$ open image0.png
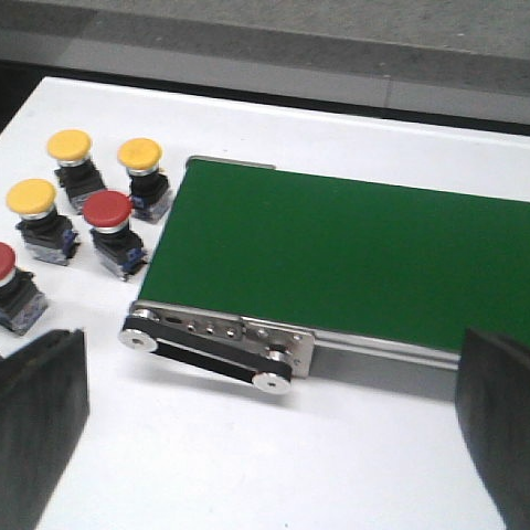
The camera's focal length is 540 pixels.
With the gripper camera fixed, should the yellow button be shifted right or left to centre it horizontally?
Right.

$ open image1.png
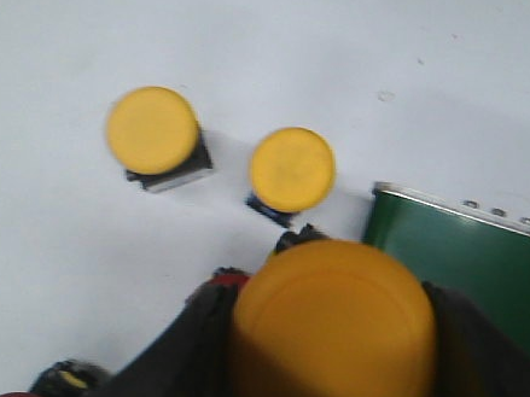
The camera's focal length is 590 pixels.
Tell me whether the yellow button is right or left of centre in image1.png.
Left.

